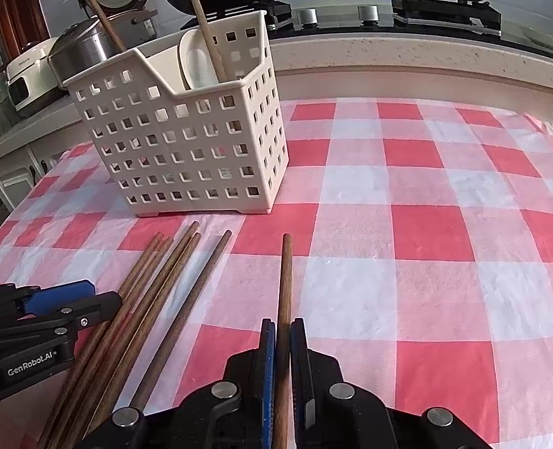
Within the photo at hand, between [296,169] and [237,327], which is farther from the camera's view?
[296,169]

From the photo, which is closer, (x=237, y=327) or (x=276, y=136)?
(x=237, y=327)

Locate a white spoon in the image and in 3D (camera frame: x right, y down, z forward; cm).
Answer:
(198, 59), at (-6.5, -14.0, 23.3)

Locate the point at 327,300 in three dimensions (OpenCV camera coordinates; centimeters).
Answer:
(3.0, 4.4, 17.8)

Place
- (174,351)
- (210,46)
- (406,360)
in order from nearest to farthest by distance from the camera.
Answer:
(406,360), (174,351), (210,46)

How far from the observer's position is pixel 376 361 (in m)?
0.14

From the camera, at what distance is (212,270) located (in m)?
0.21

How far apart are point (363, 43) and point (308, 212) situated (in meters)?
0.27

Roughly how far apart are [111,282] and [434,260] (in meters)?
0.24

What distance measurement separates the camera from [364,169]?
0.28m

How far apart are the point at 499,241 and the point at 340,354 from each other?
0.14 m

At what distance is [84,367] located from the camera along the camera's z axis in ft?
0.54

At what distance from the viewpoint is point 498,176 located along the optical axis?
9.40 inches

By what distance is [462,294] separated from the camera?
0.16 meters

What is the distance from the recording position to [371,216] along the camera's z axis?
0.23 metres

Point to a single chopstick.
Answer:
[284,283]

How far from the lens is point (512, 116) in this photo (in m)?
0.34

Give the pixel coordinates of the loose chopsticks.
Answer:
[157, 304]

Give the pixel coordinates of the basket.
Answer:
(188, 141)

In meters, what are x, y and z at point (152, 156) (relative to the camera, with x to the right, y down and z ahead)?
(-0.096, -0.055, 0.228)

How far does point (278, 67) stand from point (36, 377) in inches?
16.82
